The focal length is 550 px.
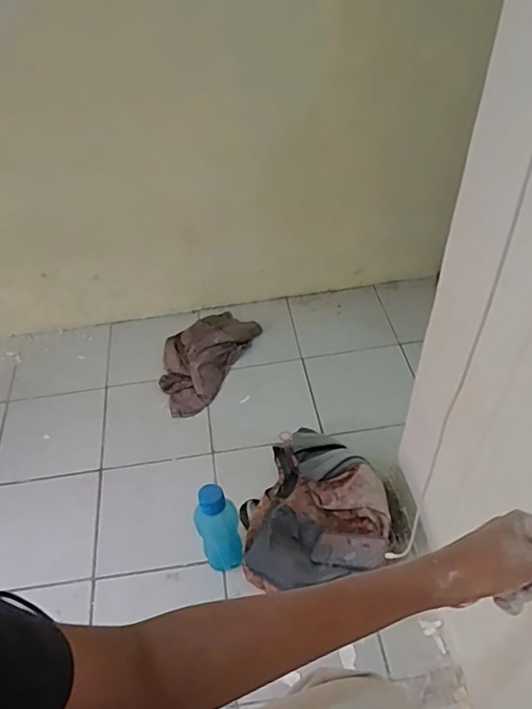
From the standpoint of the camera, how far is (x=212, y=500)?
1090 millimetres

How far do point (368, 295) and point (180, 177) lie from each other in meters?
0.791

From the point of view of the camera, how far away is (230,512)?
1.114 m

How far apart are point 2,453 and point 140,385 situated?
45.4 centimetres

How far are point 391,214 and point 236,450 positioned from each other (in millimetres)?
912

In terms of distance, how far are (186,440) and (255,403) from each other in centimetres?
23.3

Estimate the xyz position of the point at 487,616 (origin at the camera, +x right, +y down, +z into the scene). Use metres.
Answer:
(0.446, 0.528, 1.089)

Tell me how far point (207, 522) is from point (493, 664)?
1.892 feet

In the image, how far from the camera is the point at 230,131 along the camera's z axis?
4.575 feet

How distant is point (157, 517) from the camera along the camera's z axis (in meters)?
1.405

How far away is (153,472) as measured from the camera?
1.499 metres

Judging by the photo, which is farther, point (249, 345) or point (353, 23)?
point (249, 345)

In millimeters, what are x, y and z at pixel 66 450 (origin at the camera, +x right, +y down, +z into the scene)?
(-581, 279, 1568)

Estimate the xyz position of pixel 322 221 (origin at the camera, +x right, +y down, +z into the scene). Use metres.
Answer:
(0.179, -0.417, 1.795)

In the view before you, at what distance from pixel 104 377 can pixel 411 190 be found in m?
1.131

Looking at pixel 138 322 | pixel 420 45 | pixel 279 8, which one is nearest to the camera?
pixel 279 8

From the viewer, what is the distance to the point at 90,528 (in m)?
1.413

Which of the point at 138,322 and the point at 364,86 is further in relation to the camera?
the point at 138,322

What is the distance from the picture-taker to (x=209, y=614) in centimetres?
42.3

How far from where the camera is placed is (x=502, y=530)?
0.440m

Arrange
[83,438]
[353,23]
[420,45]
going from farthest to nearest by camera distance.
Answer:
[83,438] → [420,45] → [353,23]

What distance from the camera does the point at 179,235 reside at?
5.650 ft

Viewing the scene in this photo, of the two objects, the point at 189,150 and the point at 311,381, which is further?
the point at 311,381
